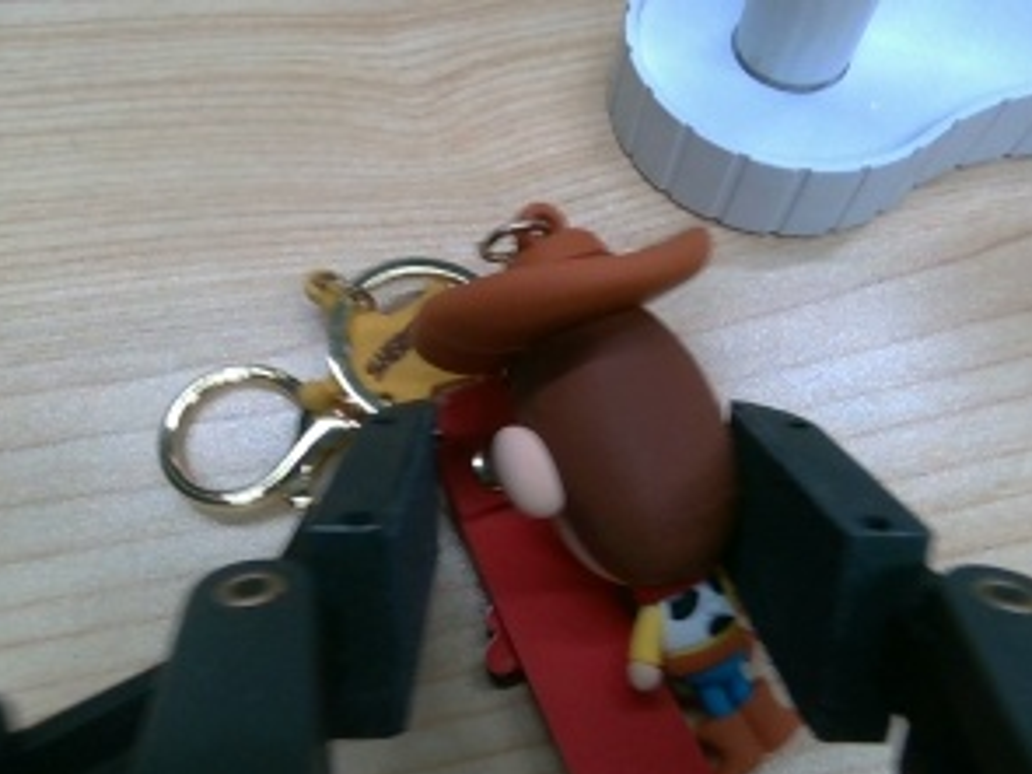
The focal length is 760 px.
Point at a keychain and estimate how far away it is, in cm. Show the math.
Position in the image: (379, 376)
Opposite edges: (185, 497), (453, 266)
Span in pixels = √((453 − 185)² + (497 − 266)²) = 354 px
Physical span ≈ 5.4 cm
Distance from the camera = focal length × physical span / span in pixels = 760 × 5.4 / 354 = 11.6 cm
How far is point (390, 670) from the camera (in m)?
0.071
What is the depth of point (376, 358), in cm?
10.9
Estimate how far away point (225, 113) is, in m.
0.138
